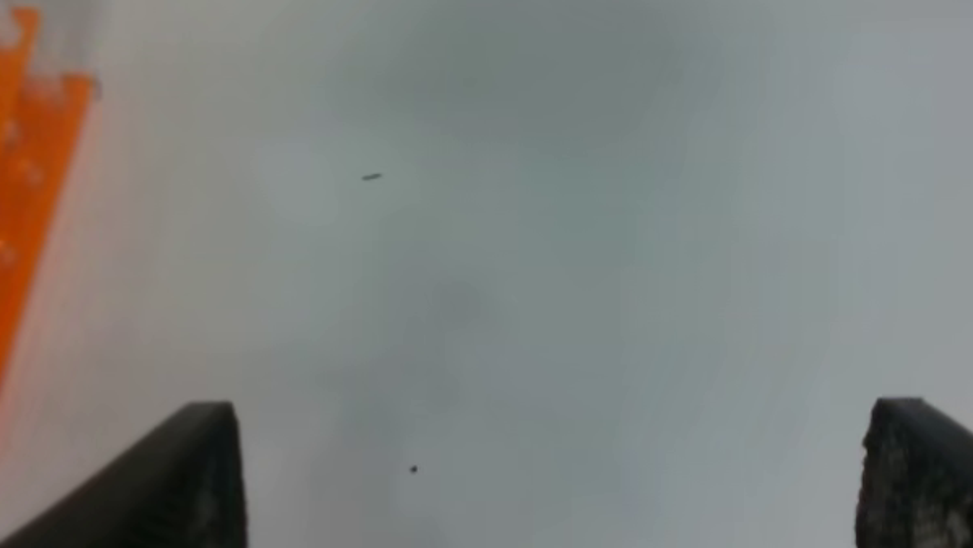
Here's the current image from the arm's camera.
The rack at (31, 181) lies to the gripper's left.
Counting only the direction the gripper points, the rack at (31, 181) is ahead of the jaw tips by 25.3 cm.
